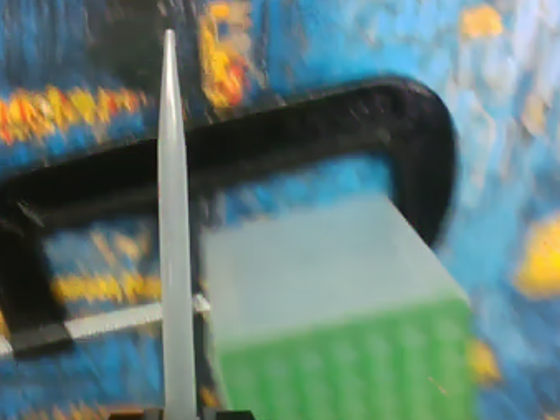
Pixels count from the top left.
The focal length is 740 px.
(1) Between pixel 501,27 and pixel 364,382, what's closest to the camera?
Solution: pixel 364,382
(2) Need depth of pixel 30,235 from the camera. Give it in centimeters. Leave out the unit.
Solution: 44.1
(3) How far is pixel 230,276 to pixel 32,20, in centimeters? Leave out the unit.
Solution: 17.8
(4) Give me the depth of pixel 230,276. Give it in centimeters. Leave out the unit.
Solution: 42.3
(5) Is pixel 256,296 nearer than 16 cm to the camera or not? Write 1 for yes and 0 for no.
Solution: 0
